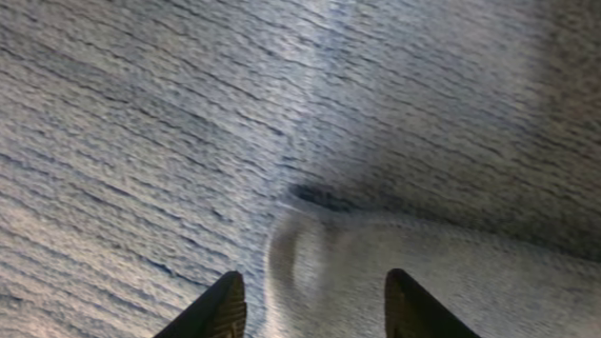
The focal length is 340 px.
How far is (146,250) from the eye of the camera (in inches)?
5.21

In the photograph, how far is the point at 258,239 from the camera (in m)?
0.126

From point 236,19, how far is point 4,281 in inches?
5.64

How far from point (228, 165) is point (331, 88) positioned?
0.044 metres

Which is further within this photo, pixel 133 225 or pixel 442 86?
pixel 133 225

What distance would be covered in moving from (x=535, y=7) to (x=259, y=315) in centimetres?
14.0

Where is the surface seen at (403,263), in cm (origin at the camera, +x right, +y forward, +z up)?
(3.7, 12.1, -3.4)

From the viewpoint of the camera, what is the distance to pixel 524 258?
115mm

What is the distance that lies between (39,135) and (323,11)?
0.362 feet

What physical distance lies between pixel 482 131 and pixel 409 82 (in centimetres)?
2.8

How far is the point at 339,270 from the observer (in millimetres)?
125

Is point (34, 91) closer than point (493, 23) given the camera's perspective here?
No

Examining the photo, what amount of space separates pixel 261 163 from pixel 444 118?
6.3 cm

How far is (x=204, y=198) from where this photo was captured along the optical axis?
12.5 cm

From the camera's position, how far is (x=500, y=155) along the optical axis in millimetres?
109

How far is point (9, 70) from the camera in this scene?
0.398 ft

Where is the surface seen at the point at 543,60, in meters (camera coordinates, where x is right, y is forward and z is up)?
(0.074, 0.101, 0.033)

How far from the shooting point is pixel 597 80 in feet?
0.329

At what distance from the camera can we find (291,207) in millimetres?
121

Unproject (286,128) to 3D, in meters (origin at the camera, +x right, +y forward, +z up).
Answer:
(-0.004, 0.115, 0.013)

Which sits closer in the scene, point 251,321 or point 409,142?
point 409,142
